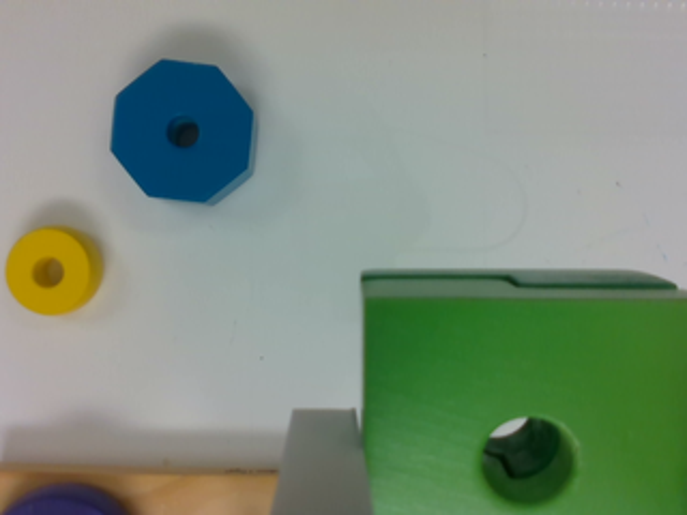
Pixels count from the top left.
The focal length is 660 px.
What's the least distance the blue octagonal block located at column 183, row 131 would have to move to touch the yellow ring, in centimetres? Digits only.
4.3
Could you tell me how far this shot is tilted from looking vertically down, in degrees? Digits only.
2
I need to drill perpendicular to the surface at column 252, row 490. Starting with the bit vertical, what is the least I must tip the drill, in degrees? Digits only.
2
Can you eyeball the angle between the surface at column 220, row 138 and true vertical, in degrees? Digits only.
88
